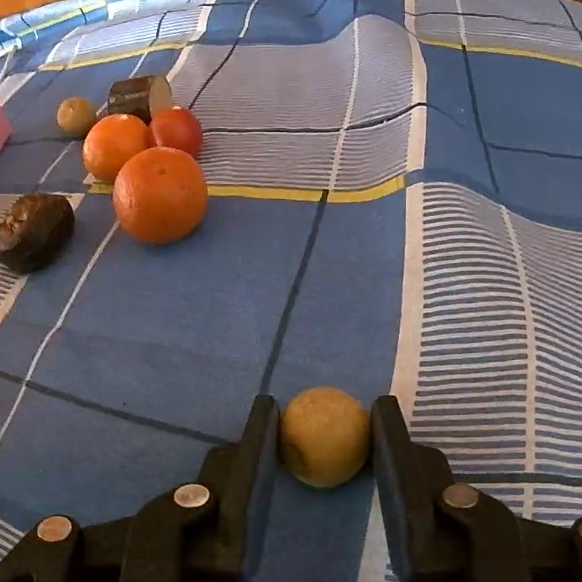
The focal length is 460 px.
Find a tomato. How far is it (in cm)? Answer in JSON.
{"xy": [179, 131], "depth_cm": 20.1}
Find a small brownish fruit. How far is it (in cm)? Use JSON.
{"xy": [75, 116], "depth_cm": 23.6}
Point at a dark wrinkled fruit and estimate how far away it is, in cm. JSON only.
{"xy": [35, 232], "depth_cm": 17.0}
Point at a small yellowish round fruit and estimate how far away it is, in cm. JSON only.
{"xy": [323, 446], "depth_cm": 10.9}
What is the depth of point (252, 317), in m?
0.155
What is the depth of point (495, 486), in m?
0.103
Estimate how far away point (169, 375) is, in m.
0.143
